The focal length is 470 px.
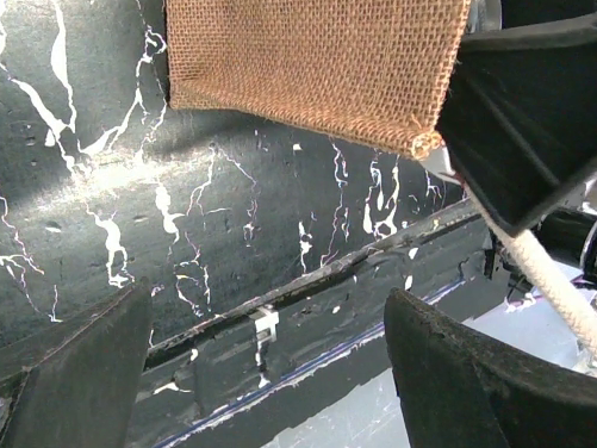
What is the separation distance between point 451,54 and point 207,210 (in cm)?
17.8

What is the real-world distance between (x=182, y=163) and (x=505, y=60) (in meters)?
0.173

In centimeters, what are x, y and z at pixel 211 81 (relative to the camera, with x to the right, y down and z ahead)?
(-4.2, -6.9, 22.6)

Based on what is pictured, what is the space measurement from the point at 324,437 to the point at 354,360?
8.0 centimetres

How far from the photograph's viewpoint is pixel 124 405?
0.385ft

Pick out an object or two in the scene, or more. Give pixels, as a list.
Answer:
- cream rope handle [566,302]

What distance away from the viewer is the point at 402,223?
1.318ft

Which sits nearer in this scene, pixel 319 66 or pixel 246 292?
pixel 319 66

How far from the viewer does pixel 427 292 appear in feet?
1.518

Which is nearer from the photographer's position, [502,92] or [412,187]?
[502,92]

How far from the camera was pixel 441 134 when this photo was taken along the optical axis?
0.168 m

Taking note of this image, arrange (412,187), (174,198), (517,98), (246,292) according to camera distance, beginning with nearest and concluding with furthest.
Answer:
(517,98) → (174,198) → (246,292) → (412,187)

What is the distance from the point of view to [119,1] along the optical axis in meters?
0.216

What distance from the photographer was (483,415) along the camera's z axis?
7.9 centimetres

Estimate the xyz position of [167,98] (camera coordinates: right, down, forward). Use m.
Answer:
(-0.069, -0.066, 0.243)

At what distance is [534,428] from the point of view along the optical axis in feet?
0.209

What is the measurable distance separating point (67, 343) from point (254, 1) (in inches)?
6.11

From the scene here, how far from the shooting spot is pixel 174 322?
0.287m
